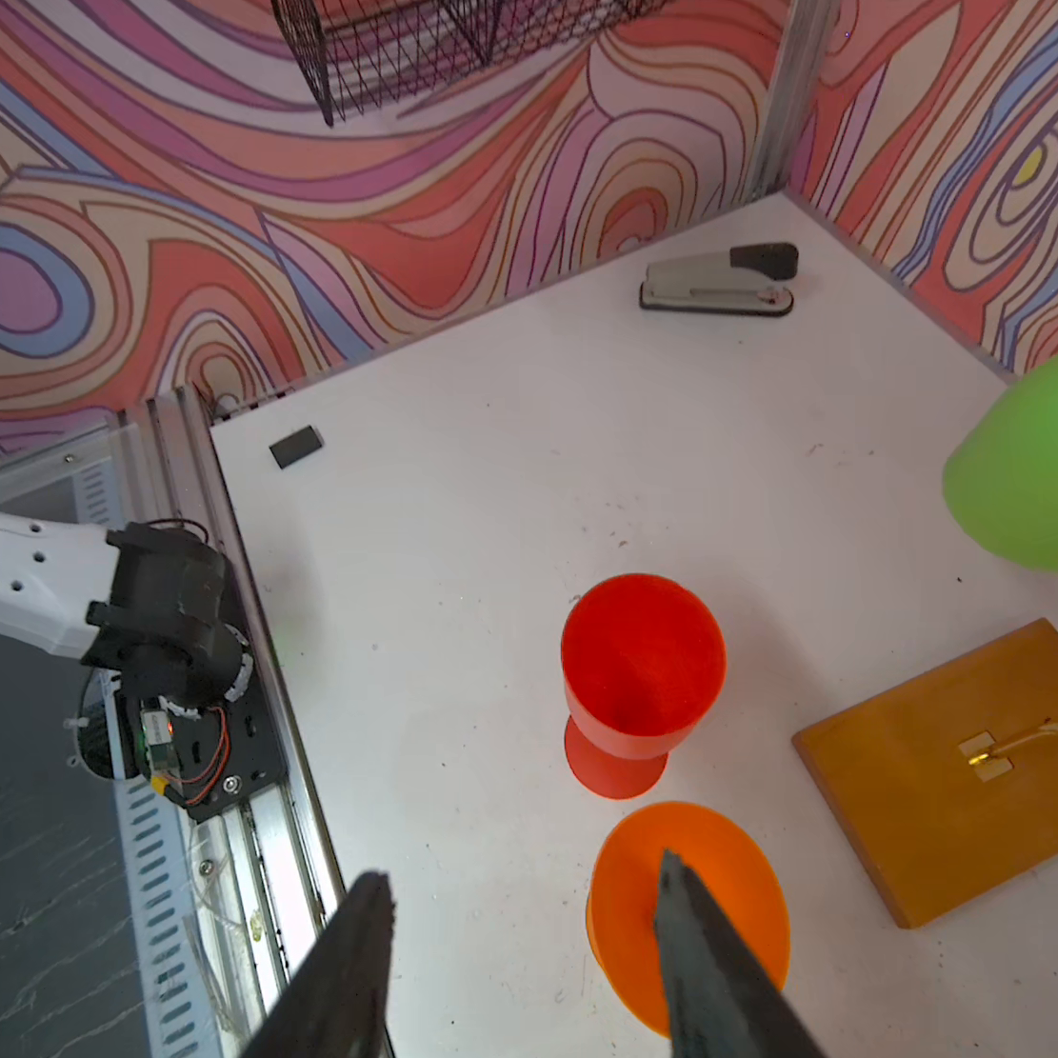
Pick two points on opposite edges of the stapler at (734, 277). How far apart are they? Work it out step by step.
Actual size ~ 13.8 cm
Edge pixels: (647, 272), (786, 280)
Size in the image = sqrt((786 - 647)**2 + (280 - 272)**2) = 139 px
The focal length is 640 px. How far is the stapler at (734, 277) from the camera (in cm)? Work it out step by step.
Distance = focal length * actual size / size in the image = 640 * 13.8 / 139 = 63.5 cm
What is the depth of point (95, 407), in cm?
64.2
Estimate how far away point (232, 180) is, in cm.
54.9
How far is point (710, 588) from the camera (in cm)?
52.2
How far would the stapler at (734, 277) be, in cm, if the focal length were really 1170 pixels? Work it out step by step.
Distance = focal length * actual size / size in the image = 1170 * 13.8 / 139 = 116.2 cm
